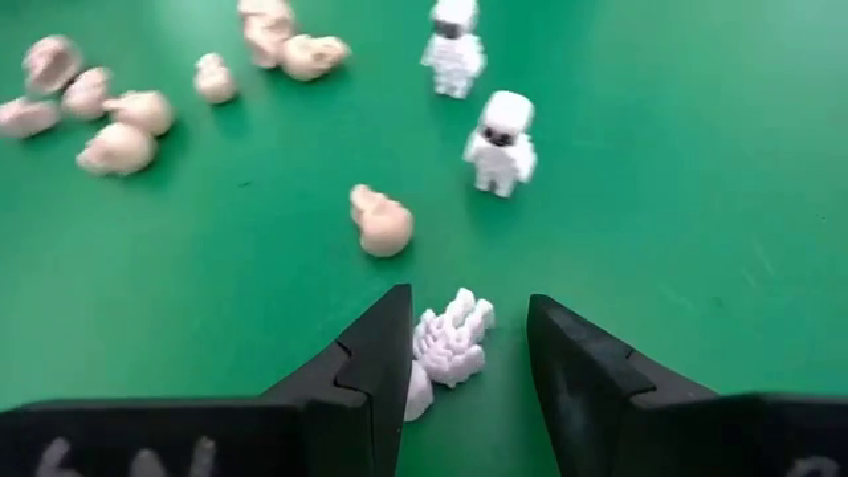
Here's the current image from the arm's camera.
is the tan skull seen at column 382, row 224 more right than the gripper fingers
Nope.
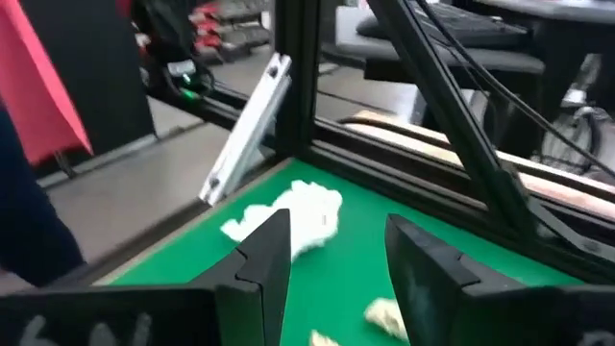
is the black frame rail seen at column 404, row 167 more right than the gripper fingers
Yep.
